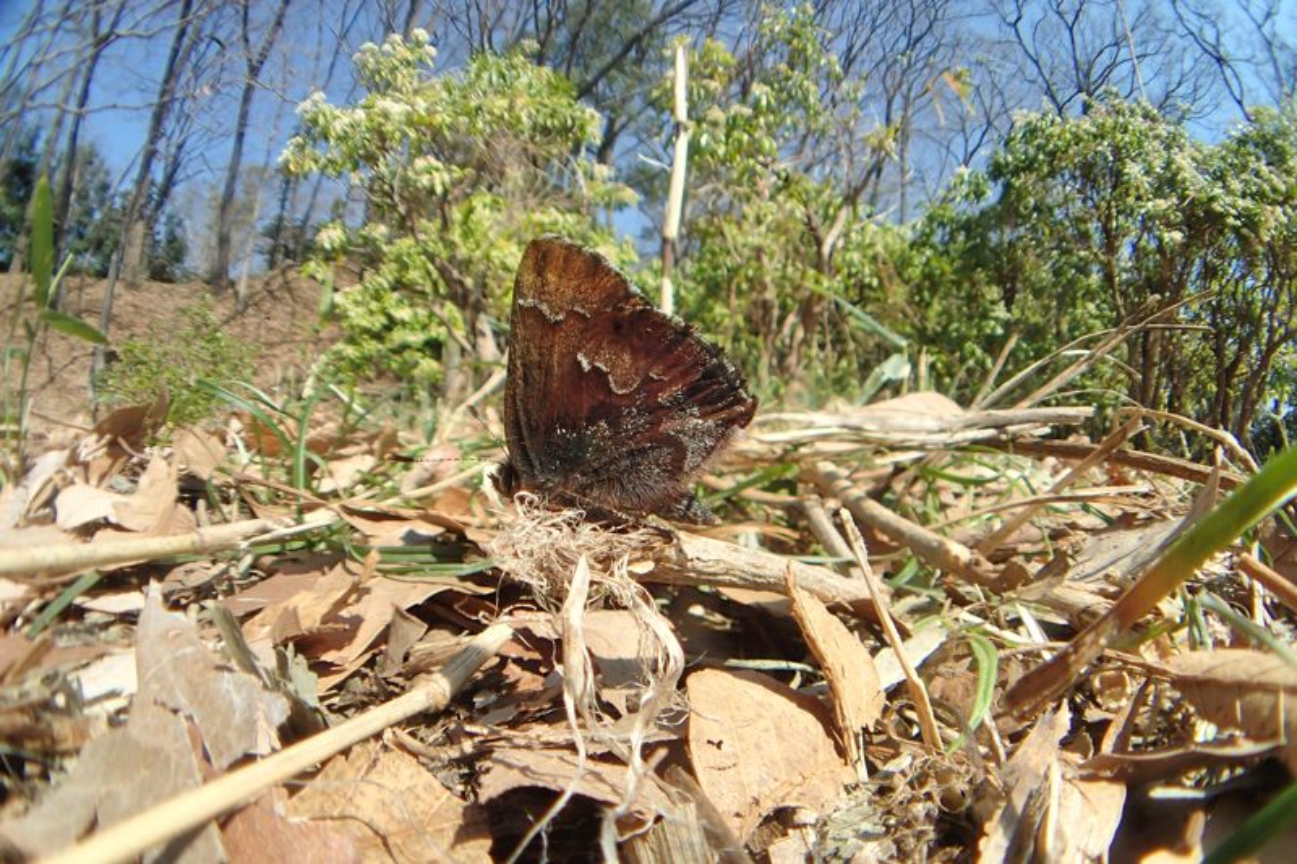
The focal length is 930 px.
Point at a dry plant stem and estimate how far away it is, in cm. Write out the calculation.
Position in the image: (911, 423)
Edges: (753, 436), (1093, 414)
Size in pixels = sqrt((1093 - 753)^2 + (436 - 414)^2) = 341 px
True size: about 3.1 cm
Depth = focal length * true size / size in pixels = 930 * 3.1 / 341 = 8.5 cm
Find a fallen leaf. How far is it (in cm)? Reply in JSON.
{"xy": [393, 809], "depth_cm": 4.5}
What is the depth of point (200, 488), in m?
0.075
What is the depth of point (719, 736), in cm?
5.1
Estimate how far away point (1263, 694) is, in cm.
4.2
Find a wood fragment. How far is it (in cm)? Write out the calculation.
Position in the image: (908, 530)
Edges: (809, 470), (1005, 589)
Size in pixels = sqrt((1005 - 809)^2 + (589 - 470)^2) = 229 px
True size: about 1.7 cm
Depth = focal length * true size / size in pixels = 930 * 1.7 / 229 = 6.9 cm
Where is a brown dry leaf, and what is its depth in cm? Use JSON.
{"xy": [1176, 761], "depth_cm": 4.4}
